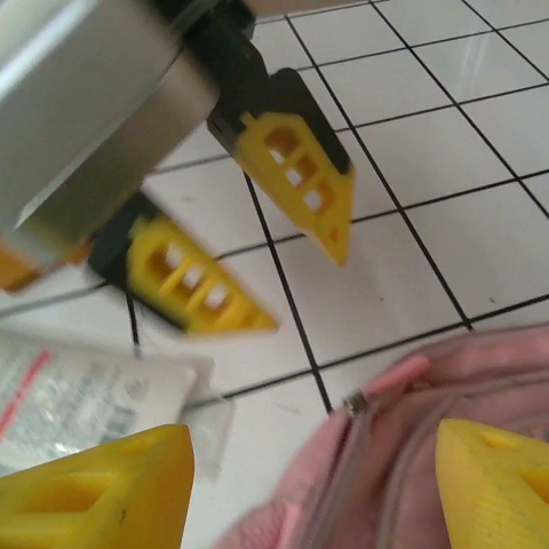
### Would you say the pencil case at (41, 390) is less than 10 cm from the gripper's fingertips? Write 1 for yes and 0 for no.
0

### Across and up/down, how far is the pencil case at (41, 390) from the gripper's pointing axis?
14.9 cm left, 9.6 cm down

